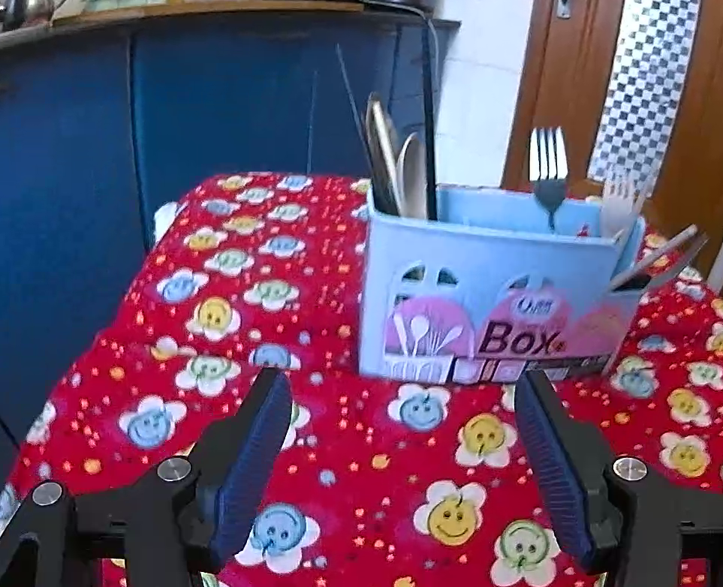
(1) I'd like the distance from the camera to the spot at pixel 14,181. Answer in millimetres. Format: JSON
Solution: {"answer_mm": 488}
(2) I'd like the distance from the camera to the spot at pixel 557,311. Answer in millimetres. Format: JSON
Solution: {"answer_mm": 264}
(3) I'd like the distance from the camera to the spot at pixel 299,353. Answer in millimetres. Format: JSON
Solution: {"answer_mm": 327}
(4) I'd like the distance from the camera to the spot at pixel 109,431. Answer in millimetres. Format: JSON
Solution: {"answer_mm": 232}
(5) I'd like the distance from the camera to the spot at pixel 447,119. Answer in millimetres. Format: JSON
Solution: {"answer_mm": 1633}
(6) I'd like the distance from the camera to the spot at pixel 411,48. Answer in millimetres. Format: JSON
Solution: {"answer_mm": 1278}
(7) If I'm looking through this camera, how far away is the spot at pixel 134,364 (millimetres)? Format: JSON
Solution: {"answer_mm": 281}
